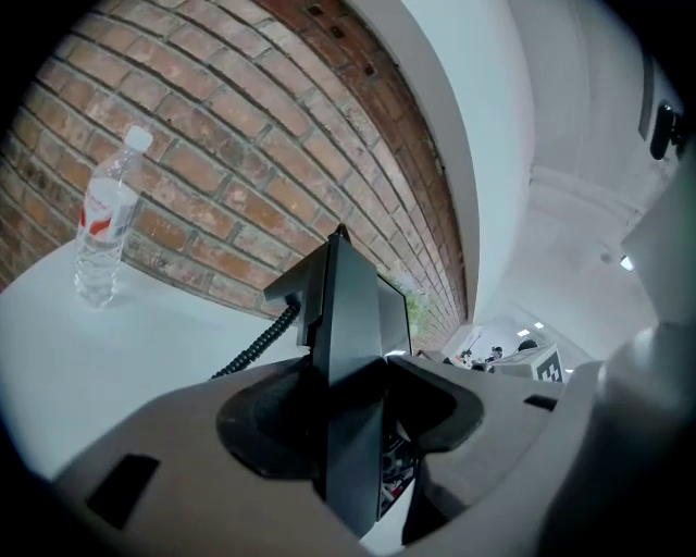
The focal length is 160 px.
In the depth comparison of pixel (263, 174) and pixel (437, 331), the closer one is pixel (263, 174).
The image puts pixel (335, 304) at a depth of 3.5in.
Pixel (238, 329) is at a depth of 11.8in.
